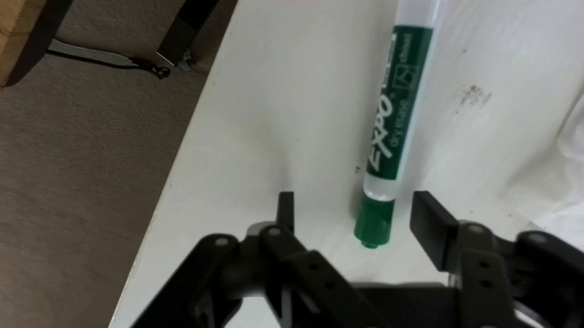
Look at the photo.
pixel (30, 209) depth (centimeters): 135.3
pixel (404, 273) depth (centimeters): 19.4
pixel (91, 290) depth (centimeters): 152.6
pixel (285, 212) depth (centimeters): 14.2
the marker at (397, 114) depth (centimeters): 14.1
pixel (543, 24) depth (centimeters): 14.5
